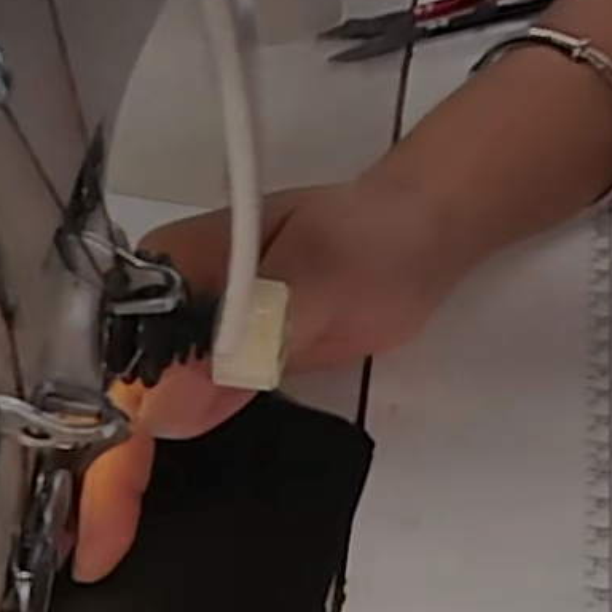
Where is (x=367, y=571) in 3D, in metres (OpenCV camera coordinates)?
(0.019, 0.080, 0.271)

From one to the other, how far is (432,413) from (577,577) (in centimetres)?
7.0

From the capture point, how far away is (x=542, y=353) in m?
0.32

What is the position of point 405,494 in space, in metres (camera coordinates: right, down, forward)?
(0.032, 0.060, 0.288)

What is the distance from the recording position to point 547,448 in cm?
30.0

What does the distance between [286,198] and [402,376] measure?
89mm

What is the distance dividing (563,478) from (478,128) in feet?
0.37

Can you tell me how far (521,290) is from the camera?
33.8 centimetres

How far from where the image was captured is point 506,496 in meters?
0.29

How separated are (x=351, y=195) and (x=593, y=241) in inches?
5.17

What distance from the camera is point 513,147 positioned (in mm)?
292

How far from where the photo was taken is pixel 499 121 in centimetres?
29.6

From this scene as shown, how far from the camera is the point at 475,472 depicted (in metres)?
0.29

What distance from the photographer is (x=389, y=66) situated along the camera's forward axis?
0.41 metres

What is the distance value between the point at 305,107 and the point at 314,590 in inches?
7.87

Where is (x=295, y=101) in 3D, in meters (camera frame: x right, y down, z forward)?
(-0.004, -0.079, 0.388)

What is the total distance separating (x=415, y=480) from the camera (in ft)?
0.96
